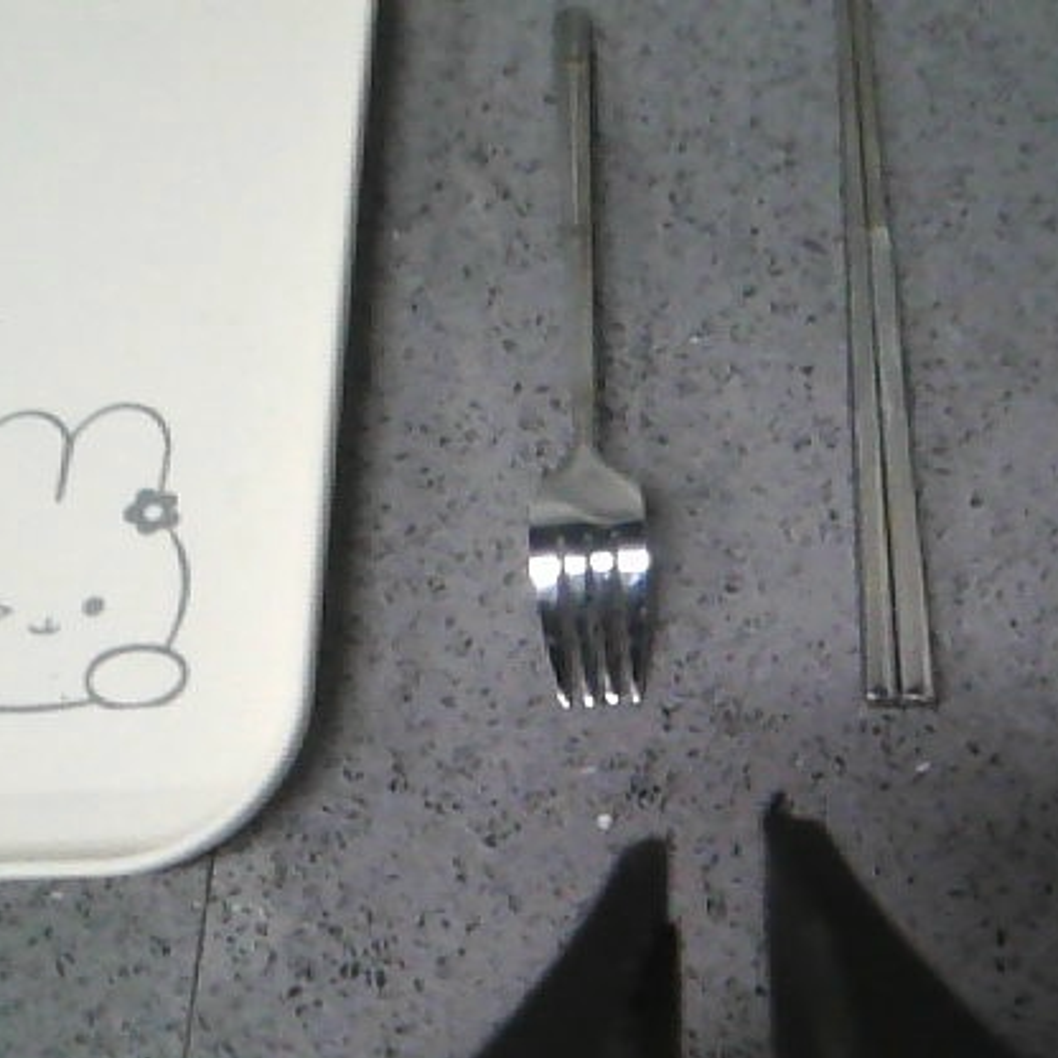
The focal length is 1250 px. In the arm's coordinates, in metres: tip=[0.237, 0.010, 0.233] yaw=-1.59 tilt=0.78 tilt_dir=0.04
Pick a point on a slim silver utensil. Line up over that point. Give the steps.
Slim silver utensil: pixel (588, 515)
Where the gripper would land: (774, 1032)
Offset right in the picture ≈ -0.034 m
Offset up in the picture ≈ 0.100 m
Picture right, in the arm's axes = (cos(yaw), sin(yaw)) = (cos(-1.59), sin(-1.59)) = (-0.019, -1.000)
Picture up, in the arm's axes = (-sin(yaw), cos(yaw)) = (1.000, -0.019)
Move = offset right × picture right + offset up × picture up = -0.034 × (-0.019, -1.000) + 0.100 × (1.000, -0.019) = (0.101, 0.032) m
Goal = tip + move = (0.237, 0.010) + (0.101, 0.032) = (0.338, 0.042) m
Length of the move = √(0.101² + 0.032²) = 0.106 m
Lined up before moving (within 0.02 m)? 0.106 ≥ 0.02, so no
